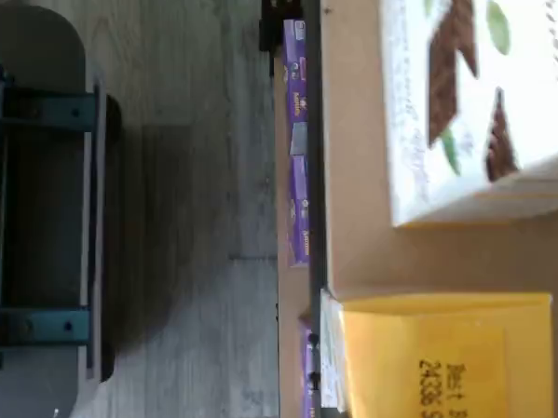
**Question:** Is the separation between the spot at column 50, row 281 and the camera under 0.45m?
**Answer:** no

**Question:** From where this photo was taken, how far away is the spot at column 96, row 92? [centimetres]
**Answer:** 68.7cm

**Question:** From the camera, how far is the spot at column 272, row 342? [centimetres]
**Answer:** 96.1cm

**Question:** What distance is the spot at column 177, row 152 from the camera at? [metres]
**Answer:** 1.009m

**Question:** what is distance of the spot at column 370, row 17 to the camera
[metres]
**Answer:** 0.277m

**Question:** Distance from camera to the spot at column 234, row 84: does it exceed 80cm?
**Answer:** yes

